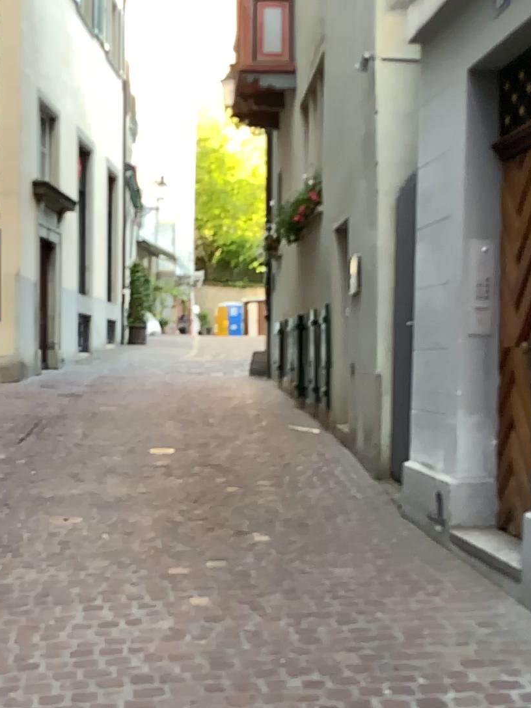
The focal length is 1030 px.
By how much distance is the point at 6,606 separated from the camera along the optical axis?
4267mm

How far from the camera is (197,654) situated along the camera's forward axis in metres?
3.71

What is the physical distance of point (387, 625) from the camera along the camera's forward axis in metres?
4.02

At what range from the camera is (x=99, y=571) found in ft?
15.8

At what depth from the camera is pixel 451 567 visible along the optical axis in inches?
194

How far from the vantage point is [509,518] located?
488 cm
